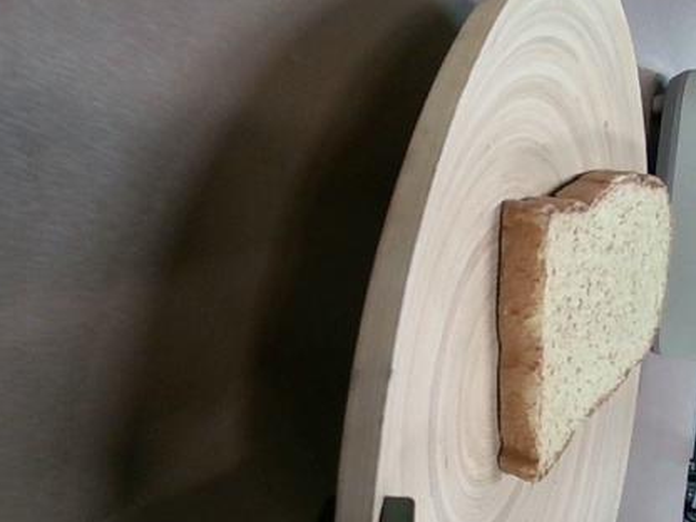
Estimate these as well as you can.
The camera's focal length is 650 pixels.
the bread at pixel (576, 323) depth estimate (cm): 25.2
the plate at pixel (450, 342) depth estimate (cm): 20.5
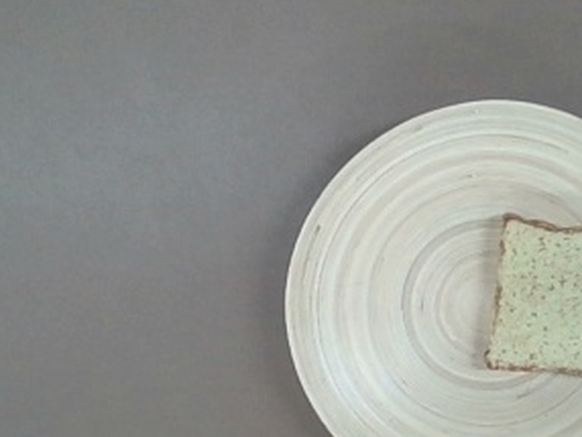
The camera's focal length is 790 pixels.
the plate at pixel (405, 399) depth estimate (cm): 59.8
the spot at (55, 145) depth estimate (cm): 64.9
